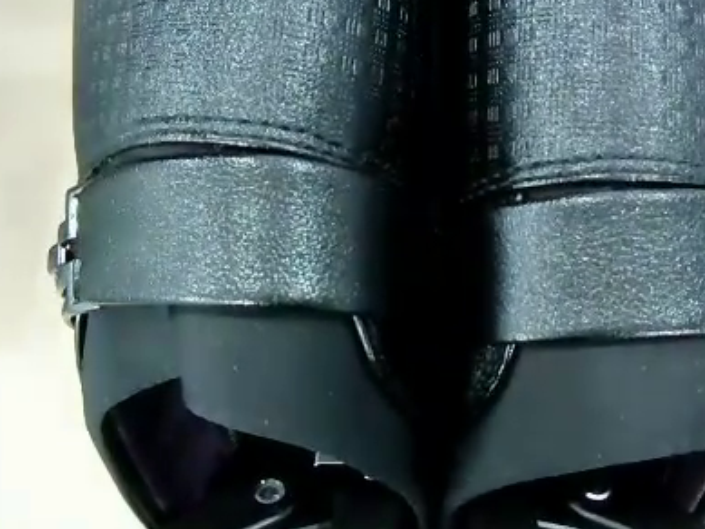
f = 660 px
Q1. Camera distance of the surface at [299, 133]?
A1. Maybe 3.6 in.

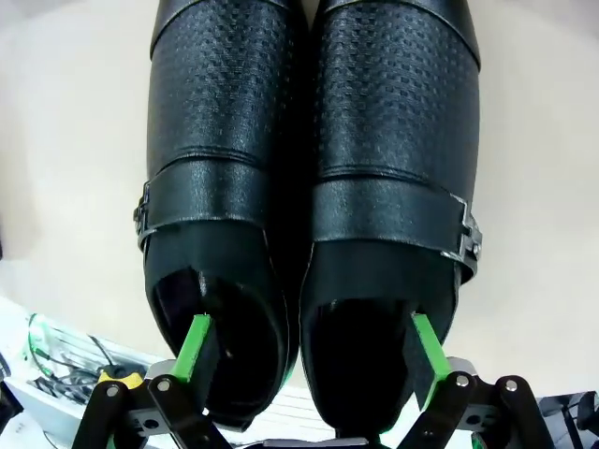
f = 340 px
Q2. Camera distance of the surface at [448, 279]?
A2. Maybe 4.7 in.

